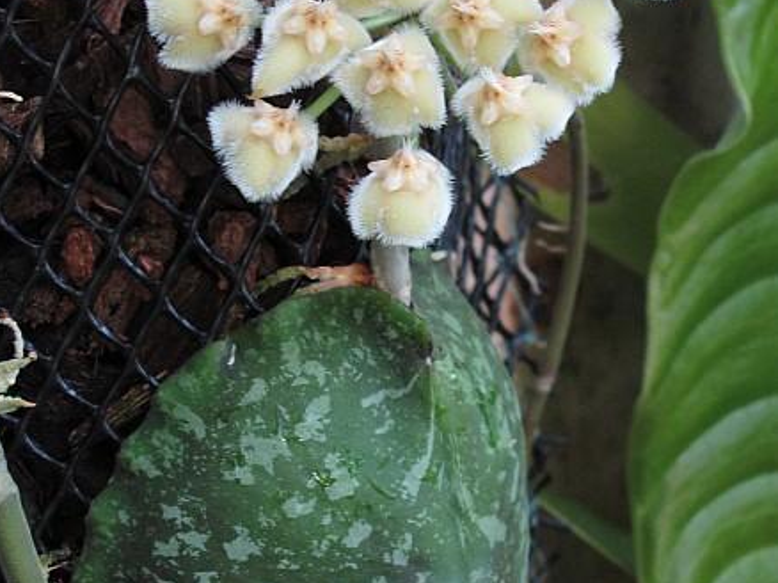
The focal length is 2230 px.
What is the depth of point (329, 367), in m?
0.261
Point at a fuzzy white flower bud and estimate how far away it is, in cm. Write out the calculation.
Position in the image: (512, 118)
Edge pixels: (453, 102), (563, 128)
Size in the image = √((563 − 453)² + (128 − 102)²) = 113 px
Physical size ≈ 1.2 cm
Depth = focal length × physical size ÷ size in the image = 2230 × 1.2 ÷ 113 = 23.7 cm
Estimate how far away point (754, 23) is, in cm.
38.7
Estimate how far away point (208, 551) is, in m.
0.257
